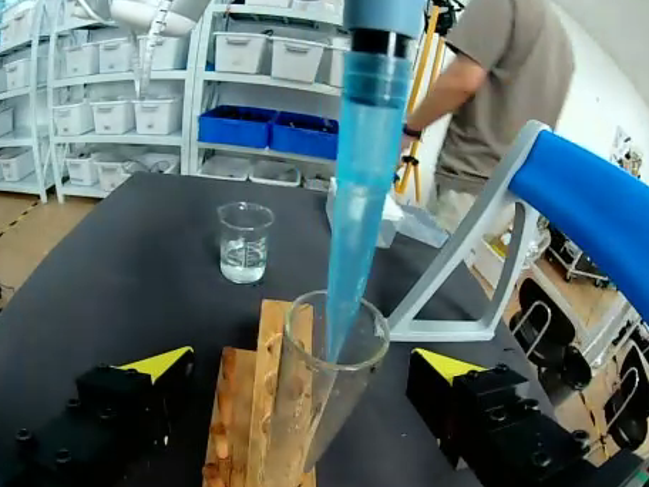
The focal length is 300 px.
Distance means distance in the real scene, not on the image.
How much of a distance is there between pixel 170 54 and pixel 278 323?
181.8cm

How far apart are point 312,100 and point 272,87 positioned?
305mm

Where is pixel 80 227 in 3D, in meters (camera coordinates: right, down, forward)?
(-0.393, -0.029, 0.368)

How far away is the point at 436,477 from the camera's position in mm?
190

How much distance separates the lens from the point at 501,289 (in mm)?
314

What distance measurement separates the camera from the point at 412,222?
0.526m

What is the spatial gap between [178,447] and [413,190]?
249.8cm

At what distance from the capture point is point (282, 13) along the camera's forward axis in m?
1.252

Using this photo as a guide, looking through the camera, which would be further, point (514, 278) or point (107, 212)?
point (107, 212)

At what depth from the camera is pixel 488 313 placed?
1.125 feet

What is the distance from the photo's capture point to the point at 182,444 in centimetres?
17.9

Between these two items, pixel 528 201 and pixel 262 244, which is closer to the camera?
pixel 528 201

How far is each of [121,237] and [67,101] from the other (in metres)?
2.439

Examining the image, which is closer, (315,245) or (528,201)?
(528,201)

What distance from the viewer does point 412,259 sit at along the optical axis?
1.607ft

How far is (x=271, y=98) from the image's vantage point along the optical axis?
1982 millimetres

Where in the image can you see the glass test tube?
(319, 392)

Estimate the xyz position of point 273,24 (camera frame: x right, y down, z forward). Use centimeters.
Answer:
(-30.8, -145.2, 158.8)

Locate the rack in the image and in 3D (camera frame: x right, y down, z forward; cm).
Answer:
[264, 483], at (-2.8, 11.9, 11.1)
